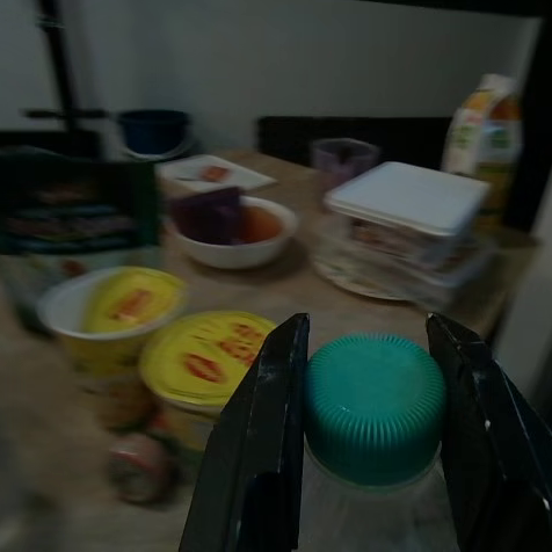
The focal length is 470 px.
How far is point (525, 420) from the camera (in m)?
0.072
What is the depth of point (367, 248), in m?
0.544
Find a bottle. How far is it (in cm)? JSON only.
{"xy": [361, 487], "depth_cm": 9.1}
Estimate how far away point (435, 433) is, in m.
0.085
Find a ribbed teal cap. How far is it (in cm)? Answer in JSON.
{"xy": [373, 384], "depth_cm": 8.9}
